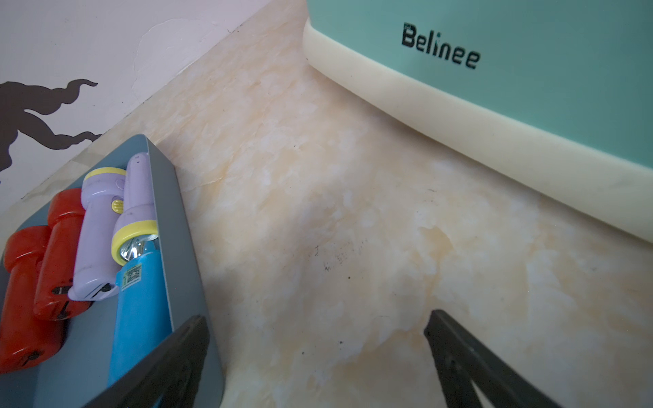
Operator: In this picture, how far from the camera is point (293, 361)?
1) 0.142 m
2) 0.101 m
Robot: 1)
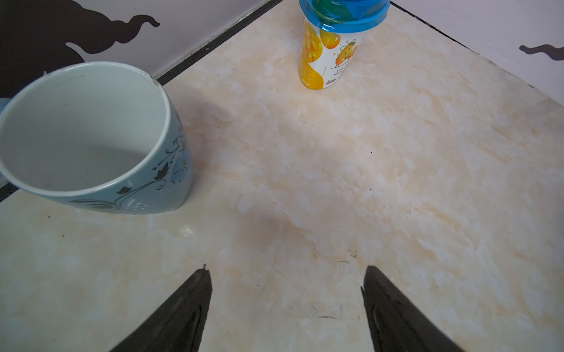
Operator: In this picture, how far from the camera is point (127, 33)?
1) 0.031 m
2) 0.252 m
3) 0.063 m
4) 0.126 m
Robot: 2)
